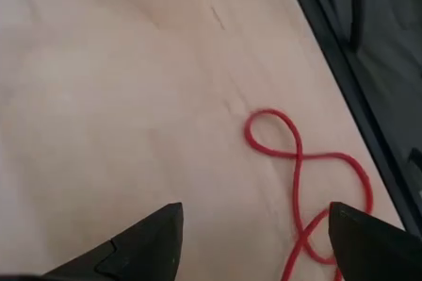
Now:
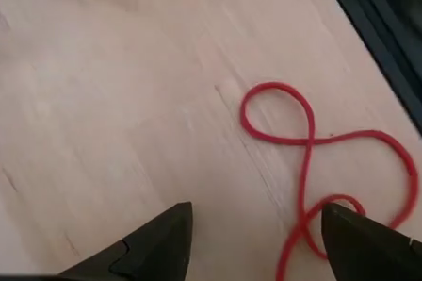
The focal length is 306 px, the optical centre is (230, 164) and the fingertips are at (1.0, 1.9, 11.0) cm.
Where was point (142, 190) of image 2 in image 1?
[157, 188]
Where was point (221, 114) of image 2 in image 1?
[229, 126]
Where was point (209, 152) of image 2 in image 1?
[217, 158]
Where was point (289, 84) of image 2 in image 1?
[283, 112]
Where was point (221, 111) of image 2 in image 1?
[229, 124]
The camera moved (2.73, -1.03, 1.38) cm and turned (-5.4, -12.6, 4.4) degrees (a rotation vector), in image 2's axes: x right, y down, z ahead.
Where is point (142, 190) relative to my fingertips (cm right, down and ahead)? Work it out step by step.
In image 1: (157, 188)
Lens distortion: small
Corrected for the turn = (157, 188) rotated by (5.4, 12.6, -4.4) degrees = (227, 162)
Parallax in x = 227 - 142 = 85 px
Pixels from centre = 227 - 230 = -3 px
Depth = (focal length × move right - pixels from centre × move ahead) / parallax = (306 × 2.73 - (-3) × 1.38) / 85 = (835.38 - (-4.14)) / 85 = 839.52 / 85 = 9.9 cm
Right of the camera = (x - centre x) × depth / focal length = (142 - 230) × 9.9 / 306 = -2.8 cm
Down from the camera = (y - centre y) × depth / focal length = (190 - 164) × 9.9 / 306 = 0.8 cm
Offset = (right, down, depth) - fingertips = (-2.8, 0.8, 9.9) - (1.0, 1.9, 11.0) = (-3.8, -1.1, -1.1) cm
Between the fingers? maybe
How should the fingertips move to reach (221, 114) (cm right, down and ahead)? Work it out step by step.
In image 1: (229, 126)
Lens distortion: small
Corrected for the turn = (229, 126) rotated by (5.4, 12.6, -4.4) degrees = (294, 92)
Parallax in x = 294 - 221 = 73 px
Pixels from centre = 294 - 230 = 64 px
Depth = (focal length × move right - pixels from centre × move ahead) / parallax = (306 × 2.73 - 64 × 1.38) / 73 = (835.38 - 88.32) / 73 = 747.06 / 73 = 10.2 cm
Right of the camera = (x - centre x) × depth / focal length = (221 - 230) × 10.2 / 306 = -0.3 cm
Down from the camera = (y - centre y) × depth / focal length = (114 - 164) × 10.2 / 306 = -1.7 cm
Offset = (right, down, depth) - fingertips = (-0.3, -1.7, 10.2) - (1.0, 1.9, 11.0) = (-1.3, -3.6, -0.8) cm
Between the fingers? no
